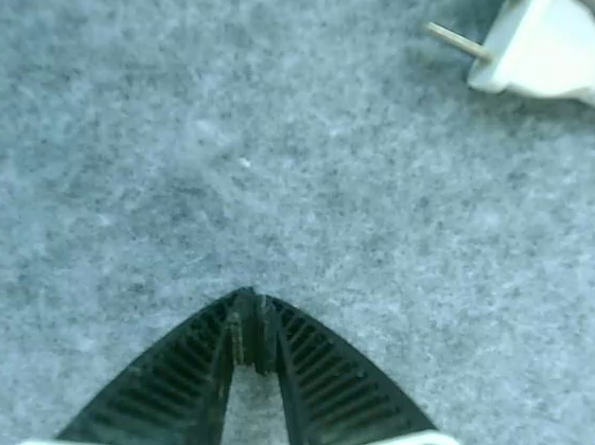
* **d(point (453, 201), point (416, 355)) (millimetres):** 40
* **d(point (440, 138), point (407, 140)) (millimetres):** 7
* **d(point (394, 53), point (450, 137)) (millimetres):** 22
